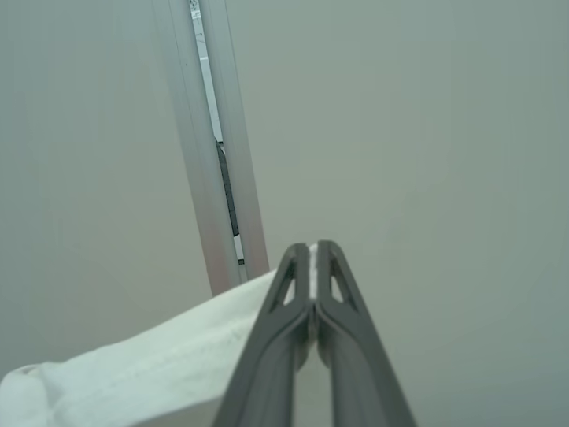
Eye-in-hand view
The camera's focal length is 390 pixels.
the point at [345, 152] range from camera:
17.8 inches
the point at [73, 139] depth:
19.2 inches
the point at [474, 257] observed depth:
17.5 inches
